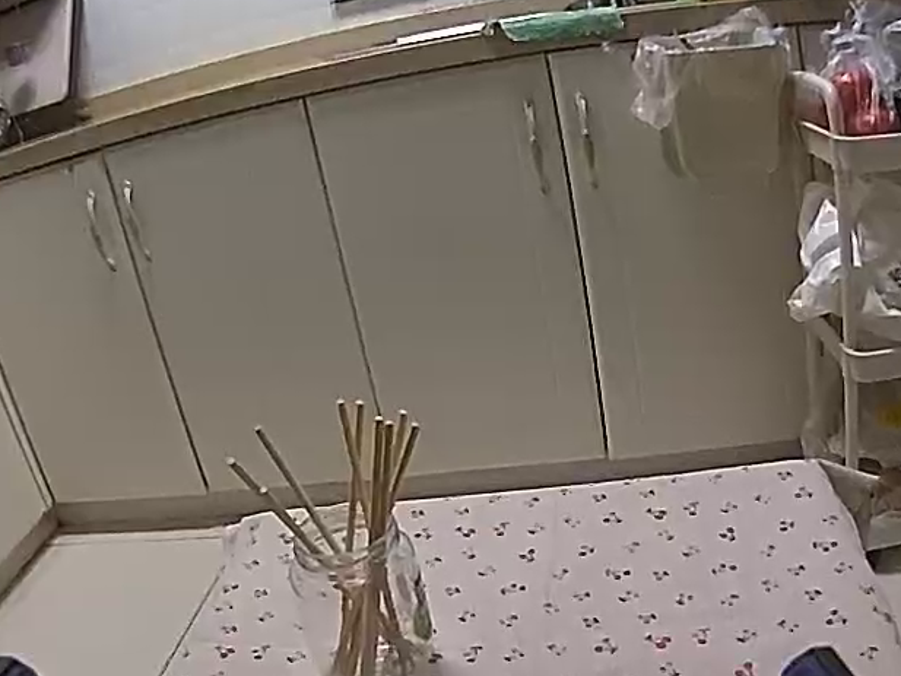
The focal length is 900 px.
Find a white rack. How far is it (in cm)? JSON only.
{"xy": [898, 152], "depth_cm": 93.8}
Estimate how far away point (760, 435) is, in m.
1.41
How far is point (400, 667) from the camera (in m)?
0.58
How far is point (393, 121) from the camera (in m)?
1.31
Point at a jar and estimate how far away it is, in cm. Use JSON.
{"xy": [362, 613], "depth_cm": 56.1}
